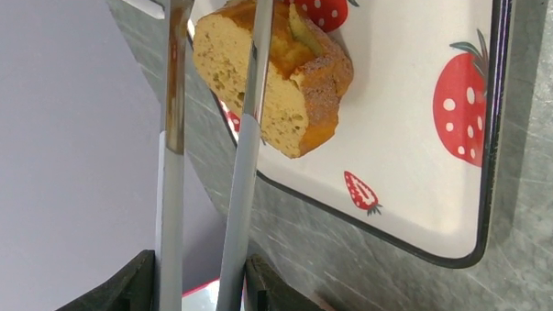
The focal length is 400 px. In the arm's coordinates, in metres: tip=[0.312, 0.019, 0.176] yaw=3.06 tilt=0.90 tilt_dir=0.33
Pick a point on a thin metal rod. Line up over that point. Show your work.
Thin metal rod: pixel (244, 172)
Where the gripper would land: (464, 42)
Gap right in the image ≈ -0.010 m
Gap up in the image ≈ 0.021 m (measured parallel to the ground, though from here the point appears below the landing spot)
Image right, in the arm's axes = (cos(yaw), sin(yaw)) = (cos(3.06), sin(3.06)) = (-0.997, 0.082)
Image up, in the arm's axes = (-sin(yaw), cos(yaw)) = (-0.082, -0.997)
Move = gap right · image right + gap up · image up = -0.010 · (-0.997, 0.082) + 0.021 · (-0.082, -0.997) = (0.008, -0.022) m
New position = tip + move = (0.312, 0.019) + (0.008, -0.022) = (0.320, -0.003) m
Length of the move = √(0.008² + (-0.022)²) = 0.023 m
Lined up before the move (within 0.02 m)? 0.023 ≥ 0.02, so no
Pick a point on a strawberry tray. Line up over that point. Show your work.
Strawberry tray: pixel (398, 174)
Where the gripper would land: (464, 42)
Gap right in the image ≈ 0.018 m (measured parallel to the ground, though from here the point appears left of the landing spot)
Gap up in the image ≈ -0.113 m
Image right, in the arm's axes = (cos(yaw), sin(yaw)) = (cos(3.06), sin(3.06)) = (-0.997, 0.082)
Image up, in the arm's axes = (-sin(yaw), cos(yaw)) = (-0.082, -0.997)
Move = gap right · image right + gap up · image up = 0.018 · (-0.997, 0.082) + (-0.113) · (-0.082, -0.997) = (-0.009, 0.114) m
New position = tip + move = (0.312, 0.019) + (-0.009, 0.114) = (0.303, 0.133) m
Length of the move = √((-0.009)² + 0.114²) = 0.114 m
Lined up before the move (within 0.02 m)? 0.114 ≥ 0.02, so no
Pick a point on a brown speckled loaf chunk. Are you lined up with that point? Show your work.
Brown speckled loaf chunk: pixel (309, 71)
Where the gripper would land: (464, 42)
Gap right in the image ≈ -0.052 m
Gap up in the image ≈ -0.031 m
Image right, in the arm's axes = (cos(yaw), sin(yaw)) = (cos(3.06), sin(3.06)) = (-0.997, 0.082)
Image up, in the arm's axes = (-sin(yaw), cos(yaw)) = (-0.082, -0.997)
Move = gap right · image right + gap up · image up = -0.052 · (-0.997, 0.082) + (-0.031) · (-0.082, -0.997) = (0.054, 0.027) m
New position = tip + move = (0.312, 0.019) + (0.054, 0.027) = (0.366, 0.046) m
Length of the move = √(0.054² + 0.027²) = 0.060 m
Lined up (within 0.02 m)? 0.060 ≥ 0.02, so no
